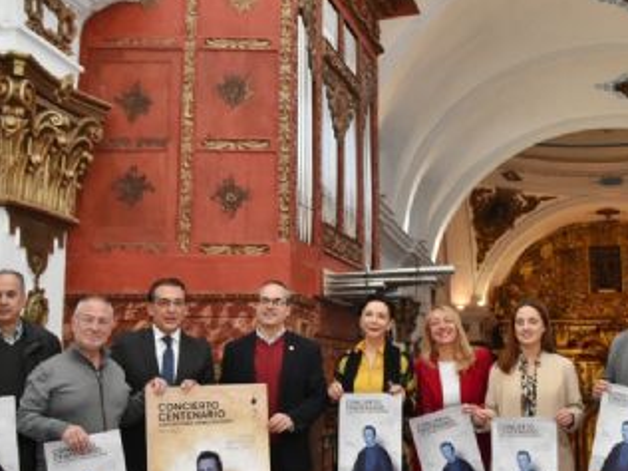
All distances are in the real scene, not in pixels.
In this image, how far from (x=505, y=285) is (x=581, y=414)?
891 inches

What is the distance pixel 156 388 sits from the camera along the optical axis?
4.56m

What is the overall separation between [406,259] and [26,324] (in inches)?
515

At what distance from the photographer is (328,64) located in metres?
8.41

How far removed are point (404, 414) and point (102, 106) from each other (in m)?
3.28

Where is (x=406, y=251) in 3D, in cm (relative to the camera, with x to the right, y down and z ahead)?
(145, 25, 1726)

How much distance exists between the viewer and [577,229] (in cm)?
2785

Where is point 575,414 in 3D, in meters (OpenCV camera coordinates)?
(1.17, 0.80, 4.90)

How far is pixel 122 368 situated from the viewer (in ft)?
15.6

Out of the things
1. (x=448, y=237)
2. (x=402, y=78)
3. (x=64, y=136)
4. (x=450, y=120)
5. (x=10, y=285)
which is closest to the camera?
(x=10, y=285)

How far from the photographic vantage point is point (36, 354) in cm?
474

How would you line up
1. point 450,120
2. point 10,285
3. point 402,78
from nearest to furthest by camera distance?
1. point 10,285
2. point 402,78
3. point 450,120

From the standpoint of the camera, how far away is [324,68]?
8307 millimetres

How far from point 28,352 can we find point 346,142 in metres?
4.72

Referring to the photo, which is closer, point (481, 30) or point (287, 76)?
point (287, 76)

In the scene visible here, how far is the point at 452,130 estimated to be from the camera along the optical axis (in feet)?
59.0

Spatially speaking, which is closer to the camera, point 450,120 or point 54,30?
point 54,30

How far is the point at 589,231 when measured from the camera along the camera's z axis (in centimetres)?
2782

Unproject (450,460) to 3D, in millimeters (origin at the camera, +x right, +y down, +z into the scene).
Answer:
(616, 1016, 4989)

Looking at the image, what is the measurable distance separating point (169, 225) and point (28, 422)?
319 cm

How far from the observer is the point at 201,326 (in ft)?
23.9

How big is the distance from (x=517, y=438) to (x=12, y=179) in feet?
11.0

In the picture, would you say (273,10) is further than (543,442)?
Yes
